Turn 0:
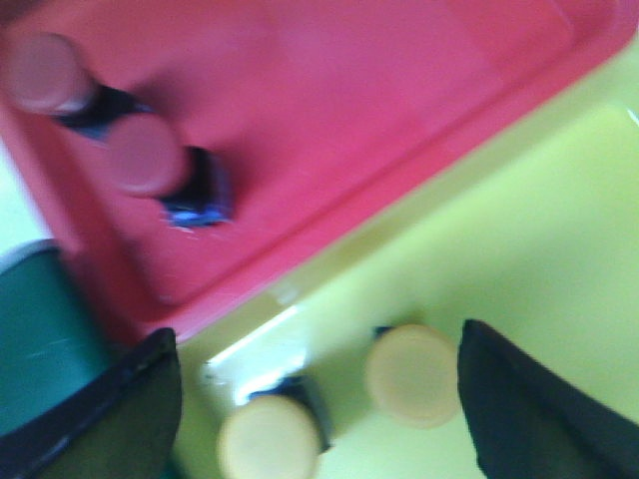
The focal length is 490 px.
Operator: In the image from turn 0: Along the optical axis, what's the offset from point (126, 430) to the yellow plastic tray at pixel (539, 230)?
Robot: Approximately 7.1 inches
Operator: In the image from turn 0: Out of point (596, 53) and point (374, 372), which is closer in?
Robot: Point (374, 372)
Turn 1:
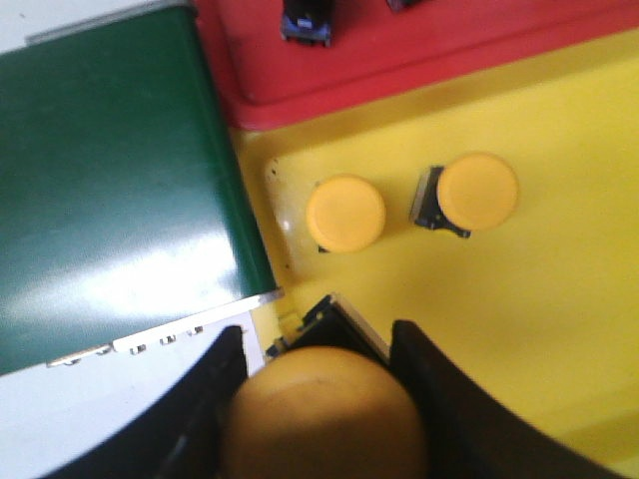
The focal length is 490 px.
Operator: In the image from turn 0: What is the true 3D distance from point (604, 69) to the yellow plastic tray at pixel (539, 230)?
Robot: Approximately 3.5 inches
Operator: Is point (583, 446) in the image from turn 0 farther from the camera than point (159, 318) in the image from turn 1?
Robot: No
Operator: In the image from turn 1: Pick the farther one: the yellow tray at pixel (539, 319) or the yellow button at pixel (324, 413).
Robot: The yellow tray
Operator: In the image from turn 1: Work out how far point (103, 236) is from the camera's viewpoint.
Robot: Approximately 9.2 inches
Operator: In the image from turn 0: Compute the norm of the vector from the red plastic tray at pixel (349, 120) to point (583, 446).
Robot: Approximately 9.5 inches
